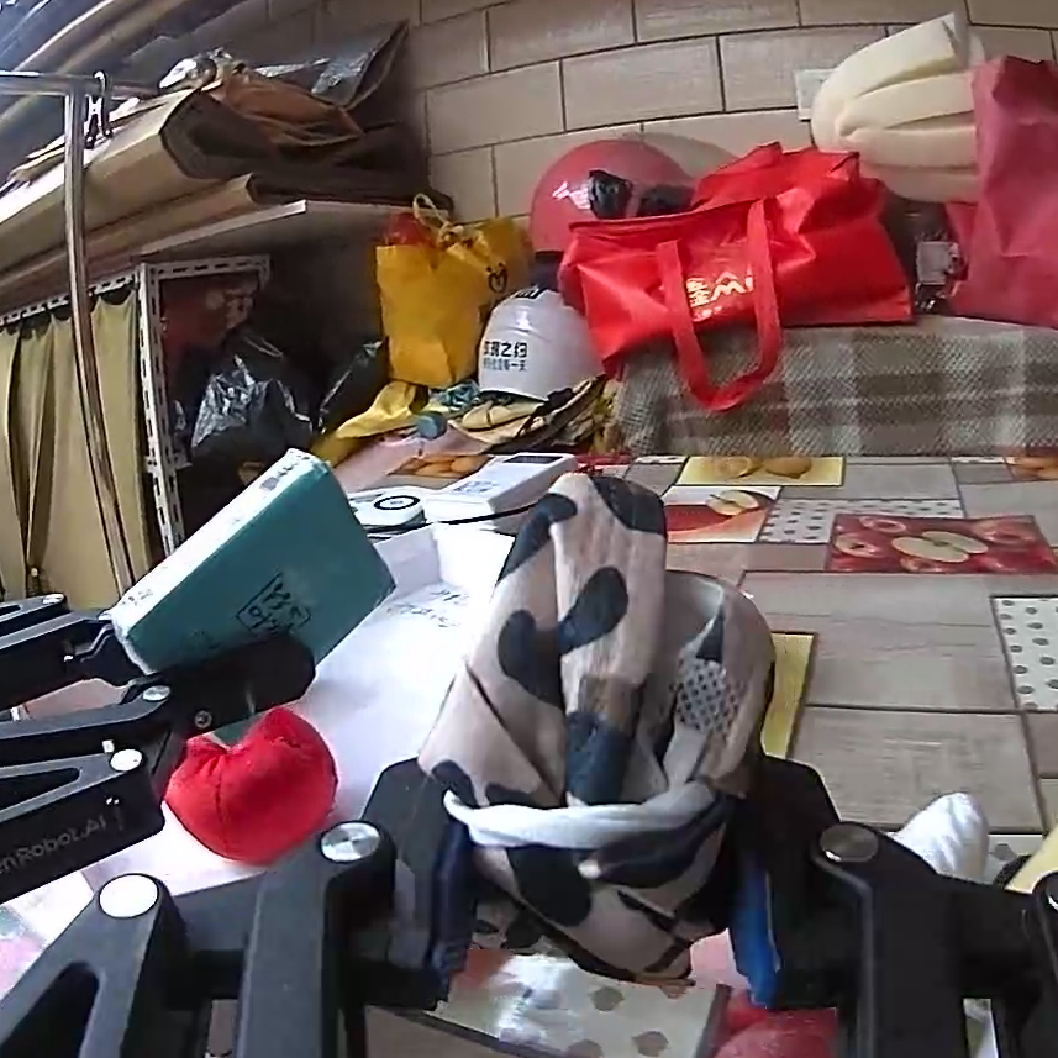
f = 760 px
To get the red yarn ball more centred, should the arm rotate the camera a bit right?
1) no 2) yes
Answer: 1)
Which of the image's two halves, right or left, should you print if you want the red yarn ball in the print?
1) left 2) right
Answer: 1)
